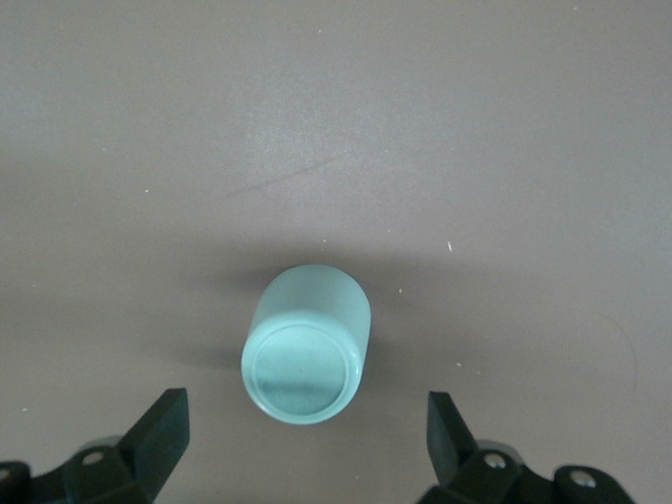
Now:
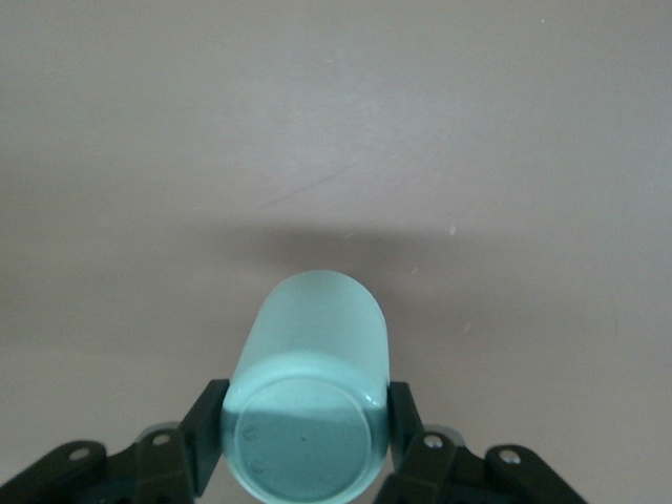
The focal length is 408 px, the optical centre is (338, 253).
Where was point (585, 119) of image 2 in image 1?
[618, 127]
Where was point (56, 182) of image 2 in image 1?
out of view
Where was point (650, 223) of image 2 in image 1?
out of view
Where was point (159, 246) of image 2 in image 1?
[97, 233]
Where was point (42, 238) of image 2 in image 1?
out of view
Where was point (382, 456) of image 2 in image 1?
moved
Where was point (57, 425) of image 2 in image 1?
out of view
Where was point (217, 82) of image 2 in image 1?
[185, 44]
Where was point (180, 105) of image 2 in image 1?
[137, 67]
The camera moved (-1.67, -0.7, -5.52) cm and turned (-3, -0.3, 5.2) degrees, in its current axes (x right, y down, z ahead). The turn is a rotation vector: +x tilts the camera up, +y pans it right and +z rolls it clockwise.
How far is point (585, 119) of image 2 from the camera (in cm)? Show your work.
Match in image 1: (618, 127)
Lens distortion: small
Without the rotation = (618, 127) rotated by (3, 0.3, -5.2) degrees = (613, 77)
Disparity in y = 77 − 119 = -42 px
Pixels from centre = 77 − 253 = -176 px
Depth = (focal length × move down − pixels from centre × move ahead) ÷ disparity = (408 × (-0.7) − (-176) × (-5.52)) ÷ (-42) = (-285.6 − 971.52) ÷ (-42) = -1257.12 ÷ (-42) = 29.9 cm
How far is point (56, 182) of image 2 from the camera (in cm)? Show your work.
Match in image 1: out of view, so can't triangulate
Estimated depth ≈ 31.3 cm
